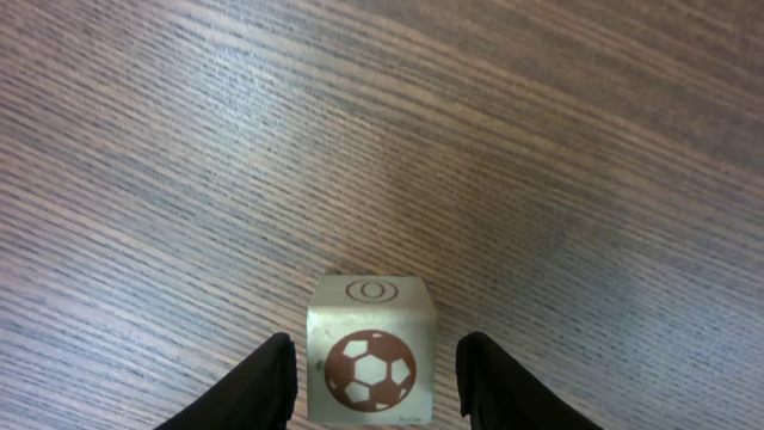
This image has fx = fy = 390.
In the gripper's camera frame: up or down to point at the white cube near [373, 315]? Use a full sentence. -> To point right at the white cube, the image-frame shift for the gripper is up.
